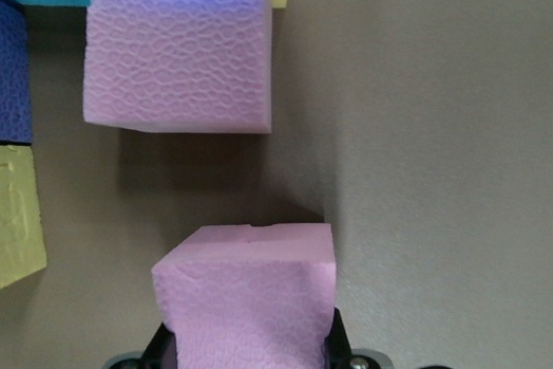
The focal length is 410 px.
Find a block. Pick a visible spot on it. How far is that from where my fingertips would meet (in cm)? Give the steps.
Where the fingertips would meet: at (254, 326), depth ~ 16.4 cm
Block: at (247, 292), depth ~ 13.0 cm
Ahead = object depth - fingertip depth = 13.0 - 16.4 = -3.4 cm
Right of the fingertips ~ 0.0 cm
Down from the fingertips ~ -2.3 cm
Distance = sqrt(ahead**2 + right**2 + down**2) = sqrt((-3.4)**2 + 0.0**2 + (-2.3)**2) = 4.1 cm
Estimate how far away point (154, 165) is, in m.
0.20
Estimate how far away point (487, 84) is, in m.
0.20
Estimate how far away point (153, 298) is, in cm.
19.9
